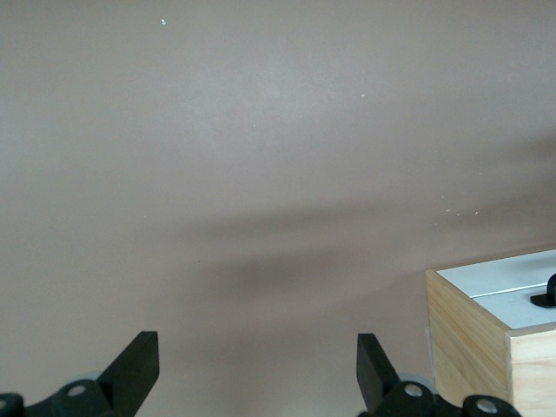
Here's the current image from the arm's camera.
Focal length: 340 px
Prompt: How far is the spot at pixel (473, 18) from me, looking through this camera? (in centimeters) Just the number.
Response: 49.0

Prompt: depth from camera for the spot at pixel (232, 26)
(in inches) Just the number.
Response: 19.1

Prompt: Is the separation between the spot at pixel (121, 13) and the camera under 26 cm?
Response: no

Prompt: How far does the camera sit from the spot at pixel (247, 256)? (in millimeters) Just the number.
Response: 552

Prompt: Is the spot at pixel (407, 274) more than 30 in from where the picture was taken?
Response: no

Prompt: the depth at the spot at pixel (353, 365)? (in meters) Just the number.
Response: 0.588

